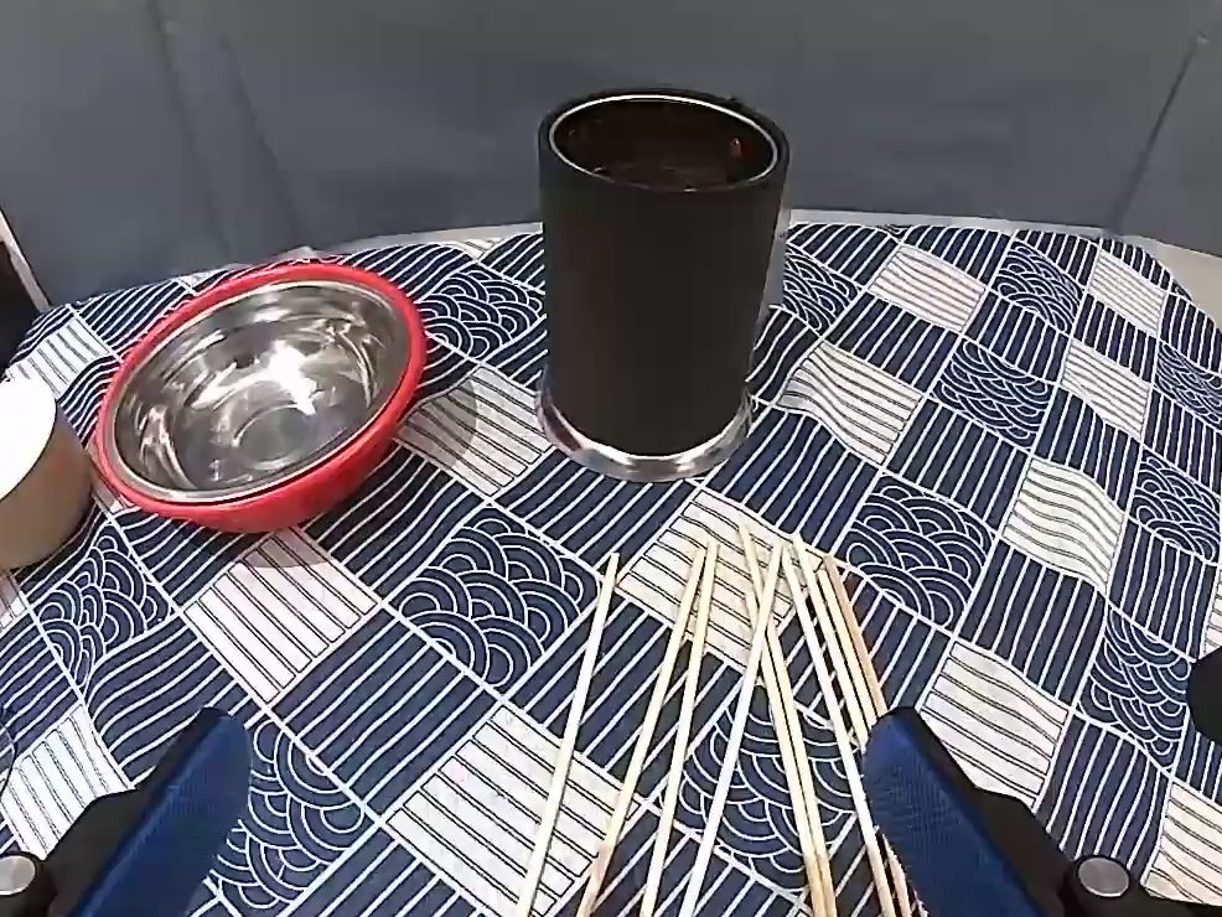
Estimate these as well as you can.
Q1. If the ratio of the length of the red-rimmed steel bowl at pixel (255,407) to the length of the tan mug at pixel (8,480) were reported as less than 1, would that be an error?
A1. yes

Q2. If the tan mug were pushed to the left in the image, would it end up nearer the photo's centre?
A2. no

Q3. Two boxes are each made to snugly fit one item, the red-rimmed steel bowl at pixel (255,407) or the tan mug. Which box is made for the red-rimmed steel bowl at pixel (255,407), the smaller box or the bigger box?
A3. the bigger box

